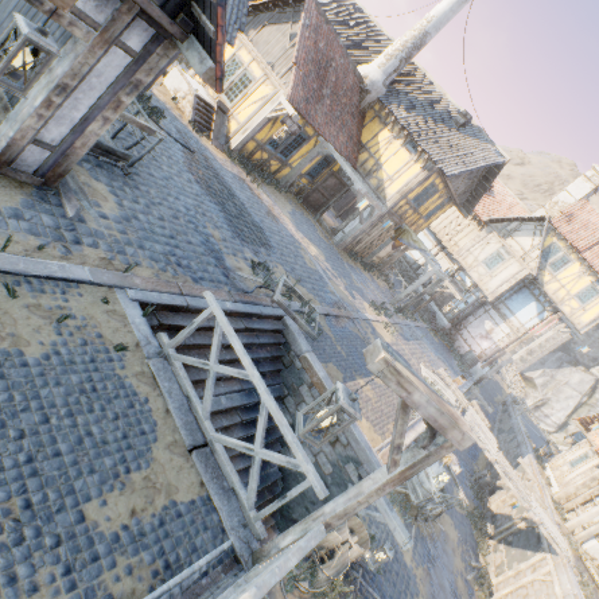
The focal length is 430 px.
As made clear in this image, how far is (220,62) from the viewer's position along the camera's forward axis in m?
5.35

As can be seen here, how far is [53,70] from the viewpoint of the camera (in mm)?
5642

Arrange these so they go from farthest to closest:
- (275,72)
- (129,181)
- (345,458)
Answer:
1. (275,72)
2. (345,458)
3. (129,181)

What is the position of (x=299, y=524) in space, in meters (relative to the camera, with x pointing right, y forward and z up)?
(0.03, 4.97, -2.53)

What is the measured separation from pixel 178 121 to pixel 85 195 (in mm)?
7682

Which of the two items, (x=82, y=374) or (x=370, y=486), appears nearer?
(x=370, y=486)

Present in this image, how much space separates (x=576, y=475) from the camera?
2309 cm

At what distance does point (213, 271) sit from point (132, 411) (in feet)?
14.1

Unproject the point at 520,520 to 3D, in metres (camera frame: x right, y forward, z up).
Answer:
(10.45, 19.51, -10.37)

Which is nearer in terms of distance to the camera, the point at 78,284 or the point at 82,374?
the point at 82,374

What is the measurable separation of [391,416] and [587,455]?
20.1 metres

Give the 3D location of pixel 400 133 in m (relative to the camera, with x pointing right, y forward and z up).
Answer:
(4.81, 19.62, 7.80)

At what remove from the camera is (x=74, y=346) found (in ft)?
17.5

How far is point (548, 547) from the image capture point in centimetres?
1666

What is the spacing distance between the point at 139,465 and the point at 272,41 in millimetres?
15494

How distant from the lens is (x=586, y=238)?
82.6 feet

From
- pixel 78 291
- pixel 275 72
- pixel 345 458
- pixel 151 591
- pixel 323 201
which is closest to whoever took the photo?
pixel 151 591

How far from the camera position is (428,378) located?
16.9m

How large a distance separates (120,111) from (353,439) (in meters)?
7.49

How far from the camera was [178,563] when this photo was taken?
4532 mm

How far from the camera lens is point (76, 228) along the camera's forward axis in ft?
22.1

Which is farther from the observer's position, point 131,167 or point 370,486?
point 131,167

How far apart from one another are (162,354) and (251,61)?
13586mm
